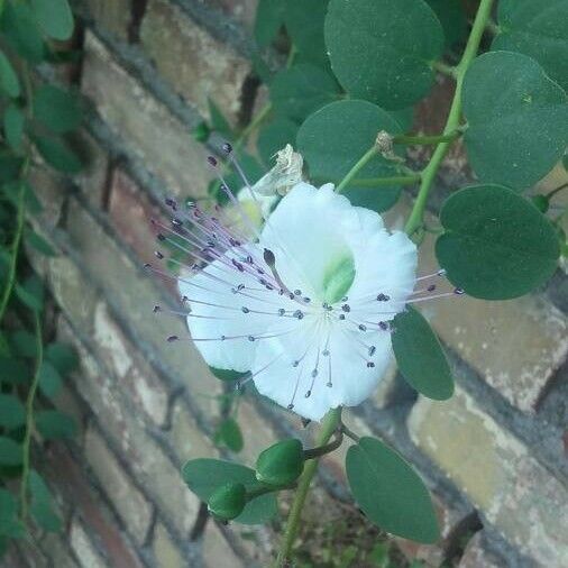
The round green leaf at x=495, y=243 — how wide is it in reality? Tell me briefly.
About 29 mm.
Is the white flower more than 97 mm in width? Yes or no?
no
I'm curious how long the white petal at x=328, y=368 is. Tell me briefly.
Around 31 mm long.
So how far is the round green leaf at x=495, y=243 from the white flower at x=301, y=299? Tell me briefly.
Roughly 47 mm in a straight line.
